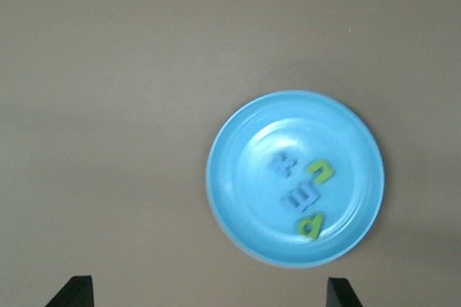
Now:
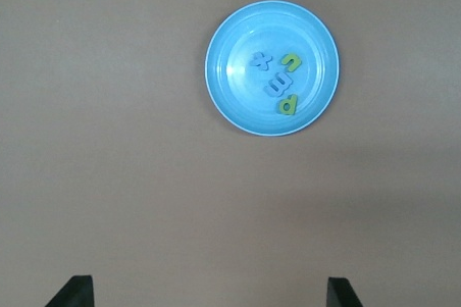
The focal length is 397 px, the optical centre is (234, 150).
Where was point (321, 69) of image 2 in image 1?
[360, 187]
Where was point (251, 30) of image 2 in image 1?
[272, 124]
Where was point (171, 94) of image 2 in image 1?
[171, 187]
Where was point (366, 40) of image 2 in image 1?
[431, 154]
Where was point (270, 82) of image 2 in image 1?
[290, 193]
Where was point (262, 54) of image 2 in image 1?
[284, 156]
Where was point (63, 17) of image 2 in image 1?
[69, 86]
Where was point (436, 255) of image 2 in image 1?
out of view
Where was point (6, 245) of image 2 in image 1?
out of view
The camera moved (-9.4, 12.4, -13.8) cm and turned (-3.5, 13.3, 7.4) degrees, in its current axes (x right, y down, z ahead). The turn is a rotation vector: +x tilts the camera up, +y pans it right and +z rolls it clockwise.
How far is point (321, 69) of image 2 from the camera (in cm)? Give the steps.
In image 1: (360, 187)
Lens distortion: small
Corrected for the turn = (360, 187) rotated by (3.5, -13.3, -7.4) degrees = (266, 152)
Shift in y = 152 - 69 = 83 px
Pixels from centre = 152 - 150 = 2 px
Depth = (focal length * move down - pixels from centre * move ahead) / shift = (397 * 12.4 - 2 * (-13.8)) / 83 = (4922.8 - (-27.6)) / 83 = 4950.4 / 83 = 59.6 cm
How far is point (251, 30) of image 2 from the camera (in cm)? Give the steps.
In image 1: (272, 124)
Lens distortion: small
Corrected for the turn = (272, 124) rotated by (3.5, -13.3, -7.4) degrees = (174, 101)
Shift in x = 174 - 251 = -77 px
Pixels from centre = 174 - 234 = -60 px
Depth = (focal length * move right - pixels from centre * move ahead) / shift = (397 * (-9.4) - (-60) * (-13.8)) / (-77) = (-3731.8 - 828) / (-77) = -4559.8 / (-77) = 59.2 cm
